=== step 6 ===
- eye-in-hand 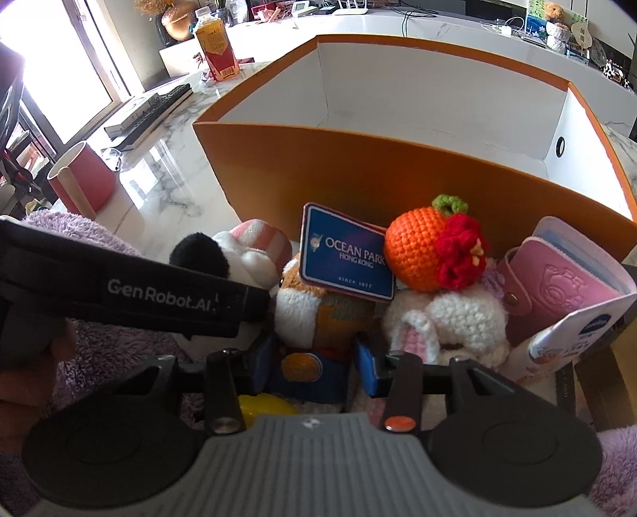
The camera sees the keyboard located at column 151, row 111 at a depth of 463 mm.
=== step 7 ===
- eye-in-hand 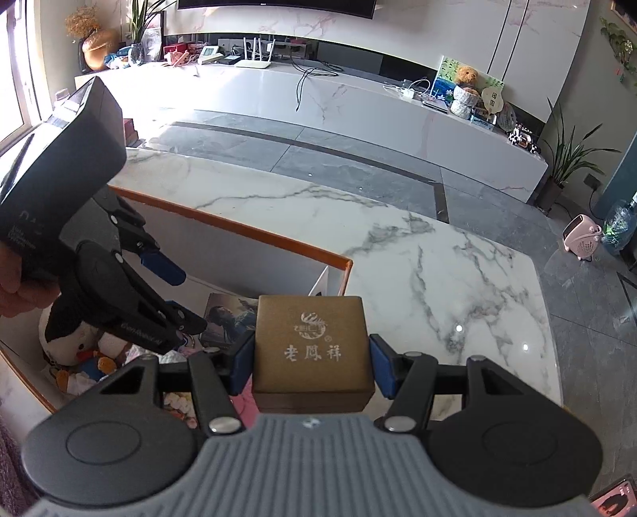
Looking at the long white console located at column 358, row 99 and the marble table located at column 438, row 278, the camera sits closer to the marble table.
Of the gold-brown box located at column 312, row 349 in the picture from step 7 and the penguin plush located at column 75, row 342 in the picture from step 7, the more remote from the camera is the penguin plush.
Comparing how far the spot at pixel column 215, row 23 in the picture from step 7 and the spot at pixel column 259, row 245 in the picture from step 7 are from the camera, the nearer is the spot at pixel column 259, row 245 in the picture from step 7.
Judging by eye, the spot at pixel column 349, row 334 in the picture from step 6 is 133 mm from the camera.
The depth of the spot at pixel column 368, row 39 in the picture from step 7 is 1301 mm.
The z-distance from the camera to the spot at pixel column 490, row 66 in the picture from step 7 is 1176 mm.
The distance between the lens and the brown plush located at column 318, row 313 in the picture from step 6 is 130 mm.
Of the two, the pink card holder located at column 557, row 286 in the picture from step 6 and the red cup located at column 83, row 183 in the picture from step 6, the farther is the red cup.
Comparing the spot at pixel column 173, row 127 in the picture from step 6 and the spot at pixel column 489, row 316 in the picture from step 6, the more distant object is the spot at pixel column 173, row 127 in the picture from step 6.
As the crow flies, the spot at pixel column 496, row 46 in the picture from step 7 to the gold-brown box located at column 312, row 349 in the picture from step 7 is 1890 mm.
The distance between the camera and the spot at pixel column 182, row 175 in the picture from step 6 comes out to 365 mm.
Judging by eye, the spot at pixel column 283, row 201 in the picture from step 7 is 465 mm from the camera.
